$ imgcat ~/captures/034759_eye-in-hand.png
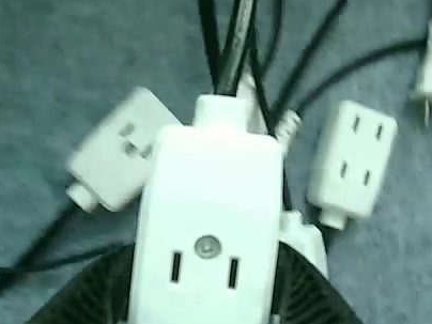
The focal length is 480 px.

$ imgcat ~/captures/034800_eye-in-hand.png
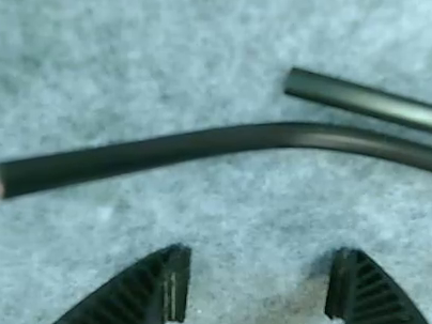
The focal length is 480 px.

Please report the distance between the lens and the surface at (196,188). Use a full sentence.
Looking through the camera, the surface at (196,188) is about 157 mm away.
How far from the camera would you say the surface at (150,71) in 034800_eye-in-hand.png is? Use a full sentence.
The distance from the camera to the surface at (150,71) in 034800_eye-in-hand.png is 142 mm.
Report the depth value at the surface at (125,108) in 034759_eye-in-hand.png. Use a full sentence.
The surface at (125,108) in 034759_eye-in-hand.png is at a depth of 202 mm.
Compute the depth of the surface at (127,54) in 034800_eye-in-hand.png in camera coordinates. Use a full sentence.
The estimated depth of the surface at (127,54) in 034800_eye-in-hand.png from the camera is 140 mm.
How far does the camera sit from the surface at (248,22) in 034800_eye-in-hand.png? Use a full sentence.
The distance between the lens and the surface at (248,22) in 034800_eye-in-hand.png is 137 mm.
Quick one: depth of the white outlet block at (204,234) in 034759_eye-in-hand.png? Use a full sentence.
The camera is separated from the white outlet block at (204,234) in 034759_eye-in-hand.png by 112 mm.
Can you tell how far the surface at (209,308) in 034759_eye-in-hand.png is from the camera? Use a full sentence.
The camera is separated from the surface at (209,308) in 034759_eye-in-hand.png by 110 mm.
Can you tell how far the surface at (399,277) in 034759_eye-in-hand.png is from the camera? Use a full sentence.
The picture puts the surface at (399,277) in 034759_eye-in-hand.png at a depth of 231 mm.
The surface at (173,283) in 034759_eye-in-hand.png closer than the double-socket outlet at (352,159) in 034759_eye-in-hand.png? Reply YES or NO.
YES.
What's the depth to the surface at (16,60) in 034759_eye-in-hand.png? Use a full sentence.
Along the camera's viewing axis, the surface at (16,60) in 034759_eye-in-hand.png is 200 mm out.
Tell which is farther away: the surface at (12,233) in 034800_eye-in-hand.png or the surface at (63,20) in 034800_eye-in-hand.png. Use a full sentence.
Depth comparison of the surface at (12,233) in 034800_eye-in-hand.png and the surface at (63,20) in 034800_eye-in-hand.png: the farther is the surface at (12,233) in 034800_eye-in-hand.png.
